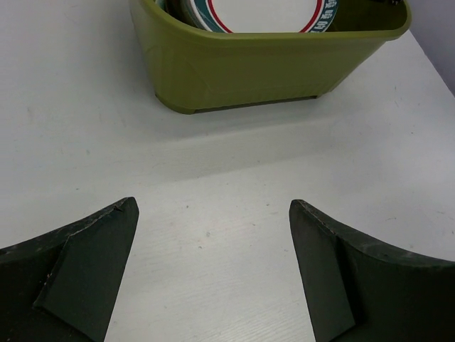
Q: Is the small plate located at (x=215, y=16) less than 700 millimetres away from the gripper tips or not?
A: yep
